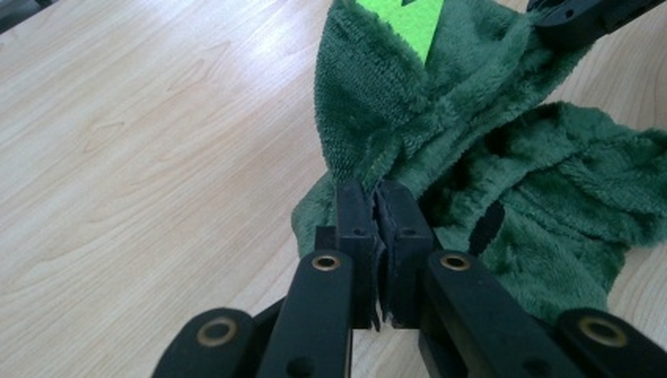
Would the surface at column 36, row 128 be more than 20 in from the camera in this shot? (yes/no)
No

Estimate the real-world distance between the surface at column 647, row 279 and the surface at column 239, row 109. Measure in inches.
9.5 in

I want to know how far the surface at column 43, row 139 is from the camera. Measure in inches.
9.3 in

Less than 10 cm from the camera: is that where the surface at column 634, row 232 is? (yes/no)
No

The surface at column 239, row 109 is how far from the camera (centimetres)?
23.0 cm

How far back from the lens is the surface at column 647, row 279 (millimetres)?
156 mm

